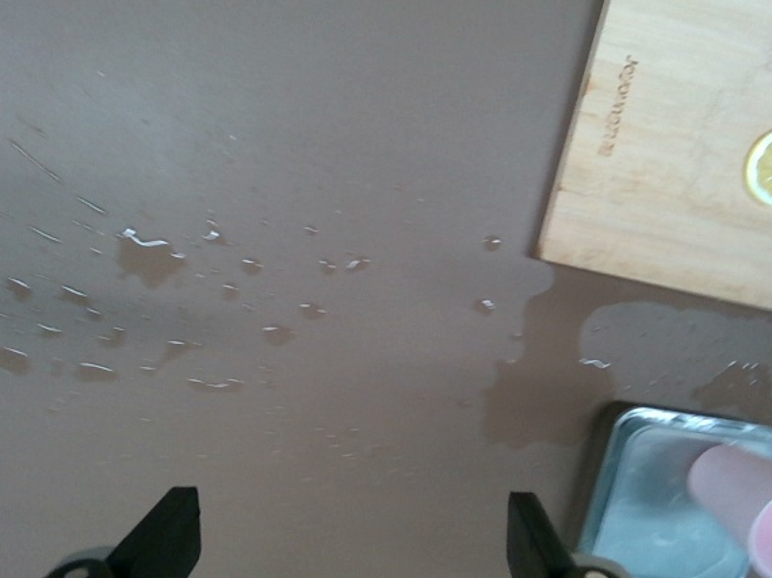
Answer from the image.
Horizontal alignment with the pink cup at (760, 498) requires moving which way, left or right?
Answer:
That's right.
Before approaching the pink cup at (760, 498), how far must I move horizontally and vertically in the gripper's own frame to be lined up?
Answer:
Move 10.3 inches to the right and 2.9 inches down.
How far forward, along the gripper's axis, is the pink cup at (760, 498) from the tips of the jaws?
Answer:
7.1 inches along the approach axis.
